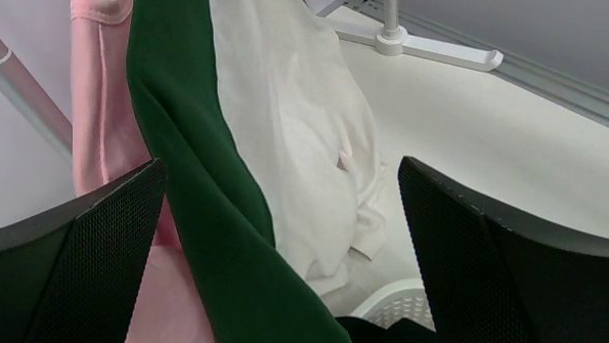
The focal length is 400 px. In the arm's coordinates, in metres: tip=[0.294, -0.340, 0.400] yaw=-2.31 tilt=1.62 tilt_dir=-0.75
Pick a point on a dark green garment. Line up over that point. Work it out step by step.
Dark green garment: at (266, 316)
Going straight down, the gripper lands at: (334, 315)
Error right in the image: about -0.037 m
Error up in the image: about -0.014 m
Image right, in the arm's axes = (cos(yaw), sin(yaw)) = (cos(-2.31), sin(-2.31)) = (-0.674, -0.739)
Image up, in the arm's axes = (-sin(yaw), cos(yaw)) = (0.739, -0.674)
Move = error right * image right + error up * image up = -0.037 * (-0.674, -0.739) + (-0.014) * (0.739, -0.674) = (0.015, 0.037) m
Target = tip + move = (0.294, -0.340) + (0.015, 0.037) = (0.309, -0.303) m
Distance to move = sqrt(0.015^2 + 0.037^2) = 0.040 m
Lined up before the move (within 0.02 m)? 0.040 >= 0.02, so no
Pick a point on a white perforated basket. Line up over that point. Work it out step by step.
White perforated basket: at (400, 300)
Going straight down, the gripper lands at: (334, 315)
Error right in the image: about 0.057 m
Error up in the image: about 0.045 m
Image right, in the arm's axes = (cos(yaw), sin(yaw)) = (cos(-2.31), sin(-2.31)) = (-0.674, -0.739)
Image up, in the arm's axes = (-sin(yaw), cos(yaw)) = (0.739, -0.674)
Move = error right * image right + error up * image up = 0.057 * (-0.674, -0.739) + 0.045 * (0.739, -0.674) = (-0.005, -0.072) m
Target = tip + move = (0.294, -0.340) + (-0.005, -0.072) = (0.289, -0.412) m
Distance to move = sqrt((-0.005)^2 + (-0.072)^2) = 0.072 m
Lined up before the move (within 0.02 m)? 0.072 >= 0.02, so no
